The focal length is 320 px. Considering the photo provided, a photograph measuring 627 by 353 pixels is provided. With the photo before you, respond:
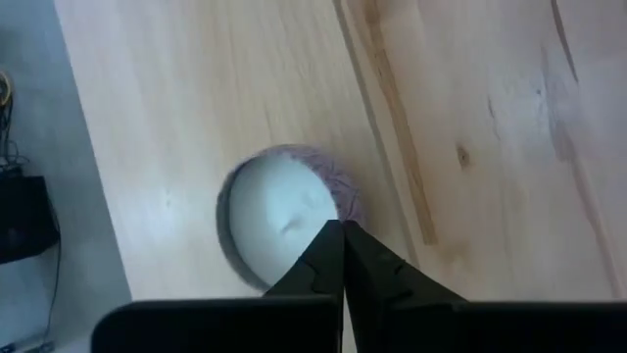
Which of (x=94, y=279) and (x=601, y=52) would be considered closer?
(x=601, y=52)

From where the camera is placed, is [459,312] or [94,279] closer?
[459,312]

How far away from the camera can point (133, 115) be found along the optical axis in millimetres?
206

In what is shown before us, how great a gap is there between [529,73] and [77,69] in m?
0.333

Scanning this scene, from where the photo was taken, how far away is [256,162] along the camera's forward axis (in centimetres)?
13.2

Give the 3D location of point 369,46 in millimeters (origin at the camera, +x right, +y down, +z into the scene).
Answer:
(49, -120, 285)

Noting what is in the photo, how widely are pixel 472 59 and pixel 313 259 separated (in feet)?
0.798

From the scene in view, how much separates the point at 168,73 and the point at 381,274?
0.589ft

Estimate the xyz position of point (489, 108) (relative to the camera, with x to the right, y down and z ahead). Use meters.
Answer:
(0.137, -0.057, 0.248)

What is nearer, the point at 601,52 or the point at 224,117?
the point at 224,117

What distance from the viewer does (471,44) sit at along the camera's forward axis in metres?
0.249

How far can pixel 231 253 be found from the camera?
0.454 feet

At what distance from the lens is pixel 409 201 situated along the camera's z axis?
28.1 cm

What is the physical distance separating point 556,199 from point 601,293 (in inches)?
2.88

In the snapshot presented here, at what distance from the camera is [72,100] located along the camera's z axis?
5.824 feet

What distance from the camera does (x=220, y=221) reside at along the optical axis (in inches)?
5.39

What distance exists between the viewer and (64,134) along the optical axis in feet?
6.009

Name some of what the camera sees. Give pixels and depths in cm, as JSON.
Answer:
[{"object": "small candle jar", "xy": [284, 210], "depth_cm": 13.0}]
